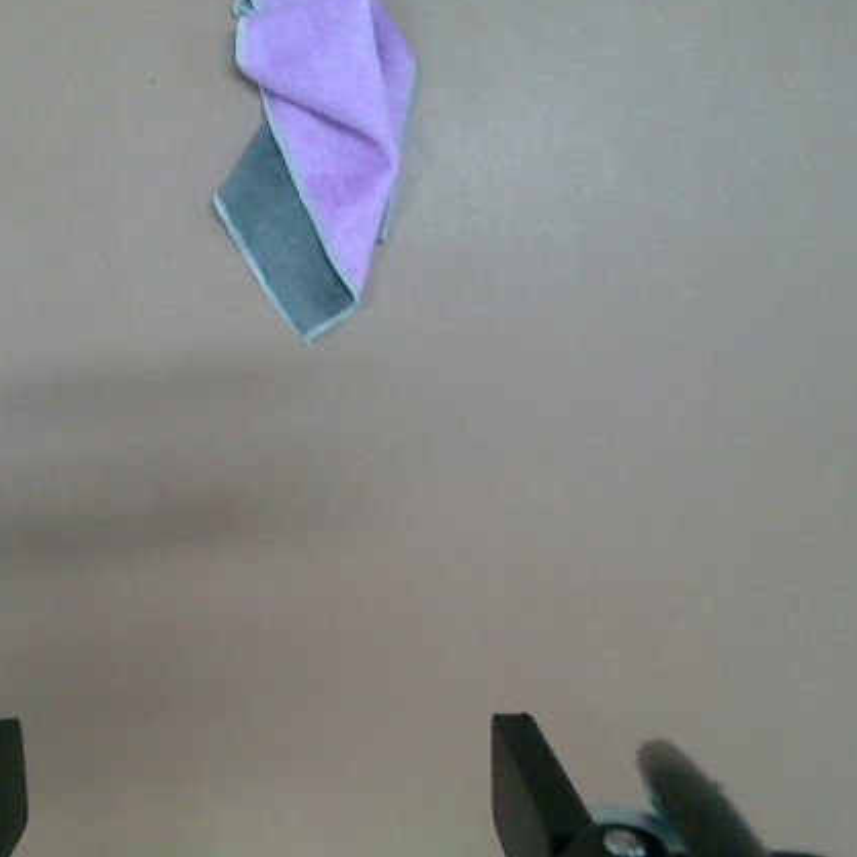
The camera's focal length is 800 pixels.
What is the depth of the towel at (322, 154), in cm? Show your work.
Real size ~ 9.9 cm
Endpoints: (249, 147), (398, 162)
Size in pixels = sqrt((398 - 249)**2 + (162 - 147)**2) = 150 px
Depth = focal length * real size / size in pixels = 800 * 9.9 / 150 = 52.8 cm
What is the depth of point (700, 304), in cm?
54.5
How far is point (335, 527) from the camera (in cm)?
58.7
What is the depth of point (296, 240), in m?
0.539
